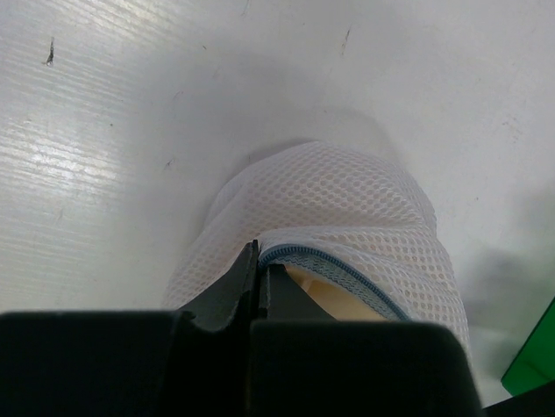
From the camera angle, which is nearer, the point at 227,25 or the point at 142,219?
the point at 227,25

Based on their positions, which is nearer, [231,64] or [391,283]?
[391,283]

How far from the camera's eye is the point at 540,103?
28.4cm

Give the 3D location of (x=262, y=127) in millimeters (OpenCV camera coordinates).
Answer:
(-9, -52, 220)

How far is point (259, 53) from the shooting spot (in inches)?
7.99

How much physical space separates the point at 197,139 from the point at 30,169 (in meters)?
0.093

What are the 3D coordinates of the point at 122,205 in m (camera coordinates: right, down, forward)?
(-0.096, -0.002, 0.211)

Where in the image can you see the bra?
[352,303]

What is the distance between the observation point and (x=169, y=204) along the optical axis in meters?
0.220

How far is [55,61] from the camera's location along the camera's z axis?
174 millimetres

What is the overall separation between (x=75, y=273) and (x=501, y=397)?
541 millimetres

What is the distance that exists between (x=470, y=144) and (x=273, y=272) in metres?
0.243

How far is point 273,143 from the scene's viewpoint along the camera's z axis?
8.89 inches

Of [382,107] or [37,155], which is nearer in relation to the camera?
[37,155]

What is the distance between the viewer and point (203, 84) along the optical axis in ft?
0.655

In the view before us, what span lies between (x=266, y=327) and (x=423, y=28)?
10.06 inches

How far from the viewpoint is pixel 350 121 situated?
237 mm

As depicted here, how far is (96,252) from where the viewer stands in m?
0.216
